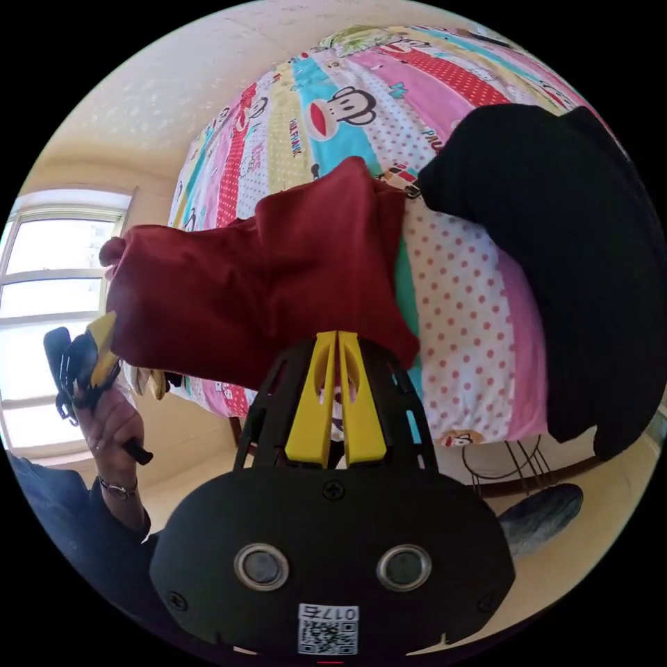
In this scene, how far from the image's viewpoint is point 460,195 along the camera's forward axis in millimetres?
115

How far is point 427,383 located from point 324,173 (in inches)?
13.19

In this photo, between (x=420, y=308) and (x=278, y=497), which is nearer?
(x=278, y=497)

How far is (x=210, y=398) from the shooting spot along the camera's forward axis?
0.418 meters

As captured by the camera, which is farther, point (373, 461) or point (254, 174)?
point (254, 174)

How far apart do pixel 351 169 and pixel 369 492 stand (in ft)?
1.001

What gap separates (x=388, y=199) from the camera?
7.34 inches

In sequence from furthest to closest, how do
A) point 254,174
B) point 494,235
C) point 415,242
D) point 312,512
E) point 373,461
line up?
point 254,174 → point 415,242 → point 494,235 → point 373,461 → point 312,512

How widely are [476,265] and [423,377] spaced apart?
13.2cm

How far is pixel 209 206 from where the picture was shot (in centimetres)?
41.8

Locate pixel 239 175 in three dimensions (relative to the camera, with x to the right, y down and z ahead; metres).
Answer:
(-0.233, -0.408, 0.344)

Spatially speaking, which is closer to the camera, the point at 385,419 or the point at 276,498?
the point at 276,498

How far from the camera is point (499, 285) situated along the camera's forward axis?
0.148 metres

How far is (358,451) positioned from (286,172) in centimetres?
42.0

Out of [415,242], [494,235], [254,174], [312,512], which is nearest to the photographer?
[312,512]

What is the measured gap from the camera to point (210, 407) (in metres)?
0.433

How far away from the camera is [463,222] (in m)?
0.164

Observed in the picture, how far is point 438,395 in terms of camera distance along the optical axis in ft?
0.591

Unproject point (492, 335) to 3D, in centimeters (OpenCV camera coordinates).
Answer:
(15.6, -0.4, 15.3)

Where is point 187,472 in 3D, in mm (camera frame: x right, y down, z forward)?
(-997, 902, 914)

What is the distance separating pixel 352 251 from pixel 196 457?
163.8 centimetres

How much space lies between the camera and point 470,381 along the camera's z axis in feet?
0.536

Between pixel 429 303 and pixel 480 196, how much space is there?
0.116 meters
